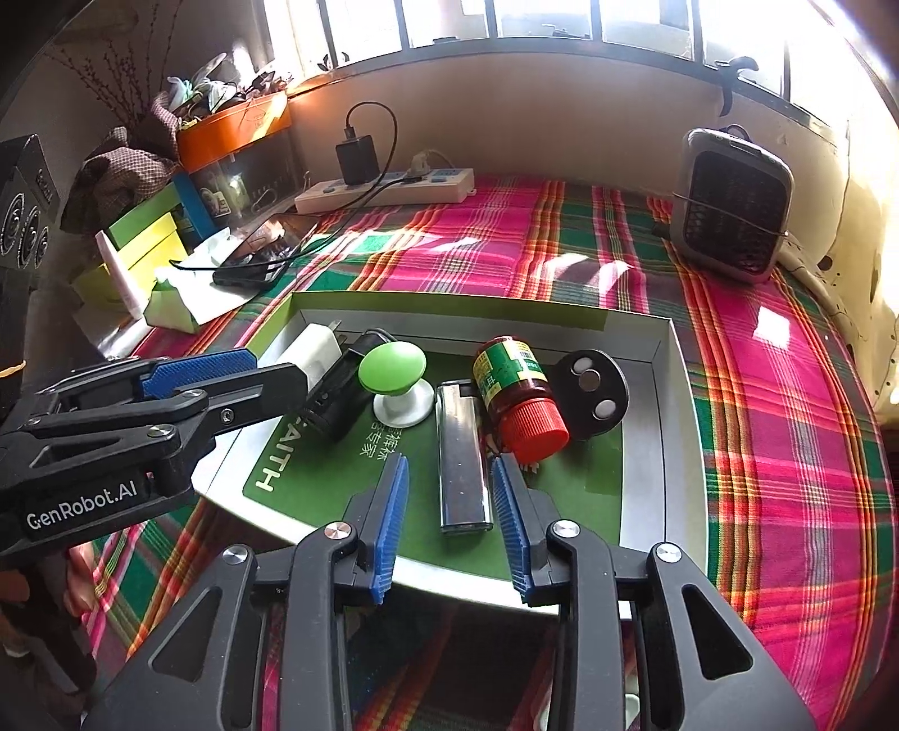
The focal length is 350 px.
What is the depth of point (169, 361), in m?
0.115
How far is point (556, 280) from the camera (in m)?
0.250
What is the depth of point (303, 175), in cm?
56.2
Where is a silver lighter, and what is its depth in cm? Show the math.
Position in the image: (460, 442)
Opposite edges: (438, 458), (485, 455)
Span in the image = sqrt((485 - 438)^2 + (458 - 455)^2) = 47 px
Real span ≈ 2.1 cm
Depth = focal length * real span / span in the image = 350 * 2.1 / 47 = 15.6 cm
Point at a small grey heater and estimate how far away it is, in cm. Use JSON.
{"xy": [716, 189], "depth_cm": 19.5}
